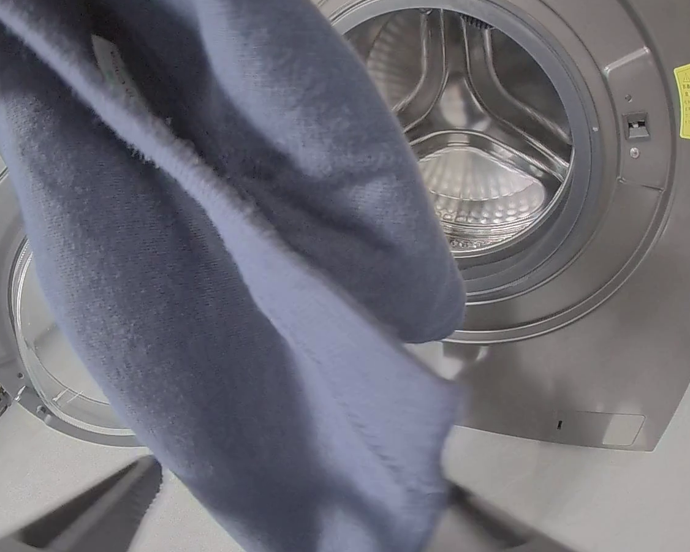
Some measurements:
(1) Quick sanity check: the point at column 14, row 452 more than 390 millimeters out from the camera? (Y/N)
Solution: Y.
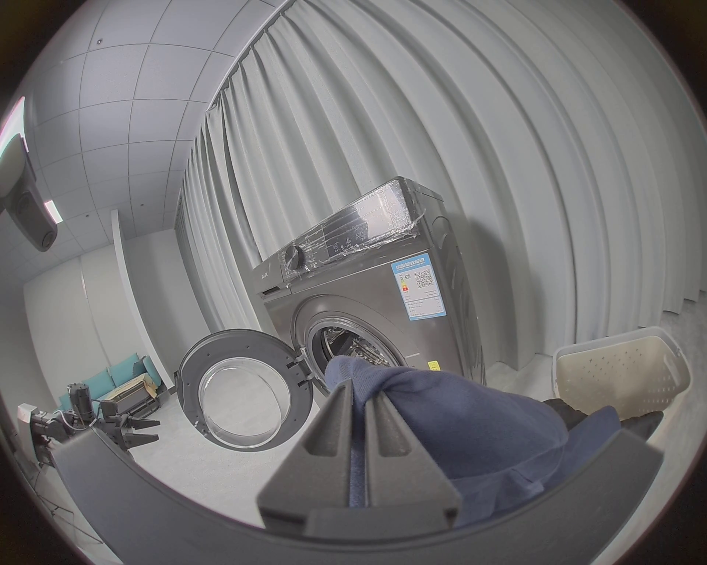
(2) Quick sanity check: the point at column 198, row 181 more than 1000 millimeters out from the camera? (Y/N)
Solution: Y.
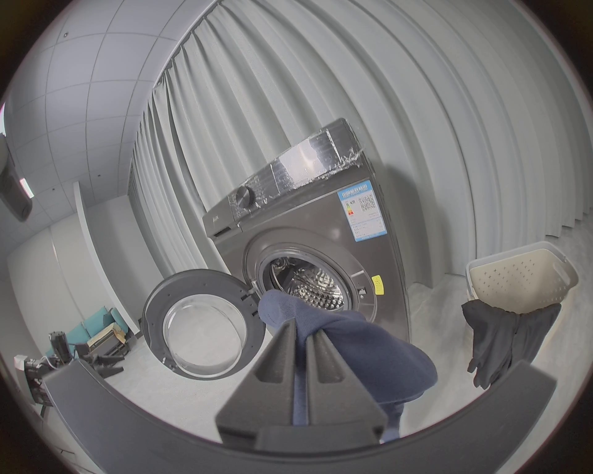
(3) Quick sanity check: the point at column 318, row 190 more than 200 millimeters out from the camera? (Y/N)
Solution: Y.
